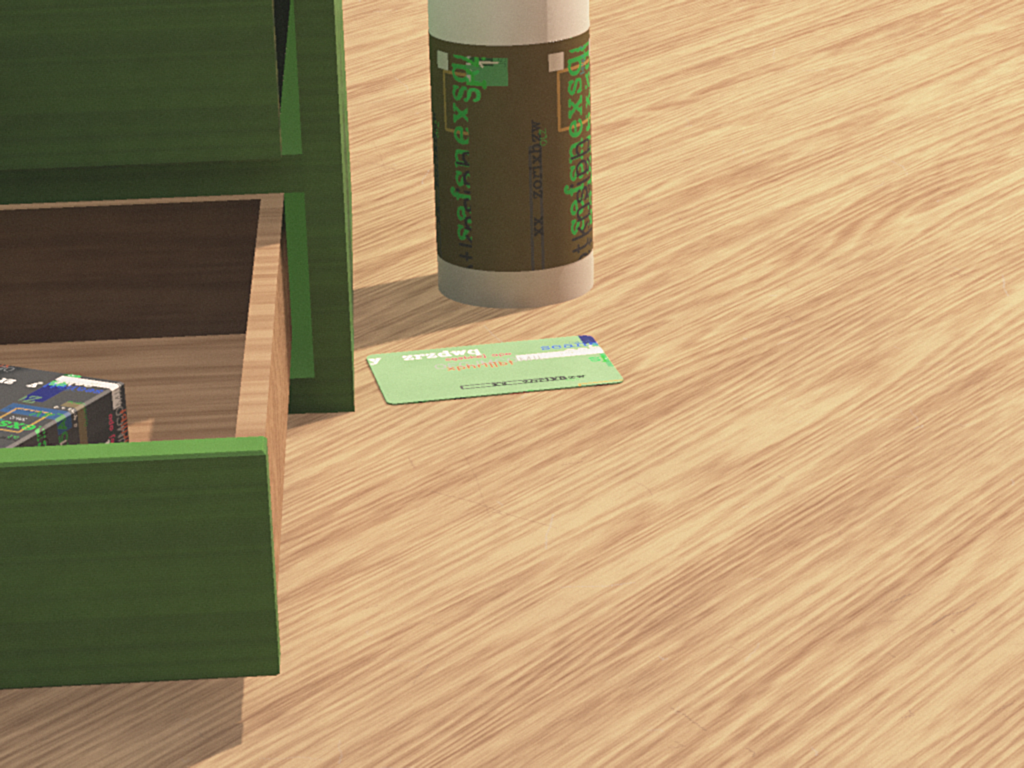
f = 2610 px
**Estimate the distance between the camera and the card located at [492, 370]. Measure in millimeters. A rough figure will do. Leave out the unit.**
948

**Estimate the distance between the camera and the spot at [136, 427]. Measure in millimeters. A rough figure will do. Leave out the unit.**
858

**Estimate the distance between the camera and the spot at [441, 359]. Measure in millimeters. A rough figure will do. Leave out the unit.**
960

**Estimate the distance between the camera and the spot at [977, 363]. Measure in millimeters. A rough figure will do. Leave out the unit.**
943

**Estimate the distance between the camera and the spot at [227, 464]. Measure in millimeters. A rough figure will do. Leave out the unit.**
665

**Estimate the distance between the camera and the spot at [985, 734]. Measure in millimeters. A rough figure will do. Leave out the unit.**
676

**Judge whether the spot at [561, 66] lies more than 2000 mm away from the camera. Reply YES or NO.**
NO

